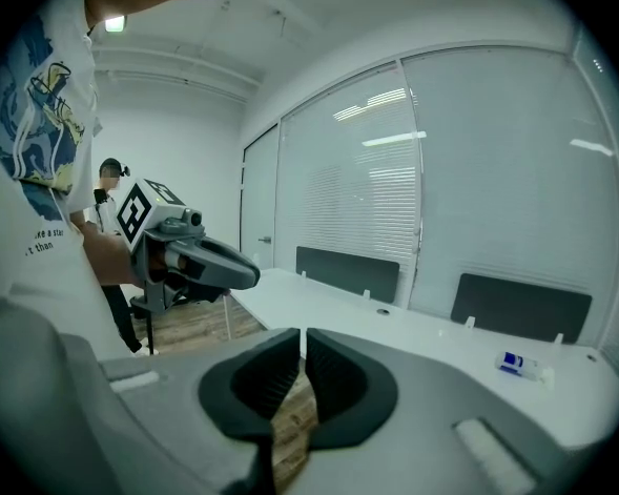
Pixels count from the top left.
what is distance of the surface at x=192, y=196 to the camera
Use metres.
approximately 1.862 metres
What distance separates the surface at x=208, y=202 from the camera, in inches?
approximately 79.0 inches
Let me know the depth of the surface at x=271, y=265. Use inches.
approximately 62.9 inches
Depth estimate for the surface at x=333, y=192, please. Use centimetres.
approximately 103.5 centimetres
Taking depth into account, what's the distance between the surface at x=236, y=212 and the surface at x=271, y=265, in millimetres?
approximately 1219 millimetres
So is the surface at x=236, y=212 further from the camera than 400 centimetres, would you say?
no
